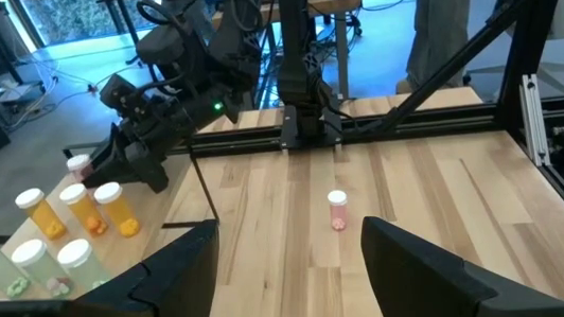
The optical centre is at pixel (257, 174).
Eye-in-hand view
Q: Relative to the gripper's fingertips, what are the x, y and z of the pink bottle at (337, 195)? Camera axes x right, y down, z forward; units inches.
A: [4.2, 0.5, 15.4]
